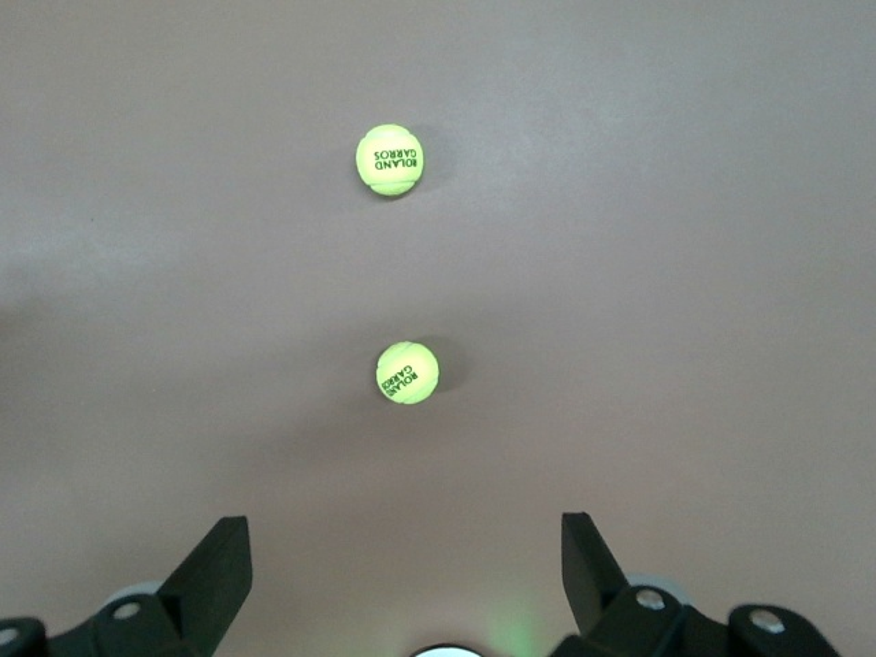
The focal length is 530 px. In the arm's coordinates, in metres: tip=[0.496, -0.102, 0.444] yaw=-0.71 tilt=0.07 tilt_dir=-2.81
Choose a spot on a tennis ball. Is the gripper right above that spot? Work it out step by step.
Tennis ball: pixel (390, 151)
Where the gripper would land: (442, 313)
Offset right in the picture ≈ -0.045 m
Offset up in the picture ≈ 0.168 m
Picture right, in the arm's axes = (cos(yaw), sin(yaw)) = (cos(-0.71), sin(-0.71)) = (0.758, -0.652)
Picture up, in the arm's axes = (-sin(yaw), cos(yaw)) = (0.652, 0.758)
Move = offset right × picture right + offset up × picture up = -0.045 × (0.758, -0.652) + 0.168 × (0.652, 0.758) = (0.075, 0.157) m
Target = tip + move = (0.496, -0.102) + (0.075, 0.157) = (0.571, 0.055) m
Distance to move = √(0.075² + 0.157²) = 0.174 m
Lined up (within 0.02 m)? 0.174 ≥ 0.02, so no
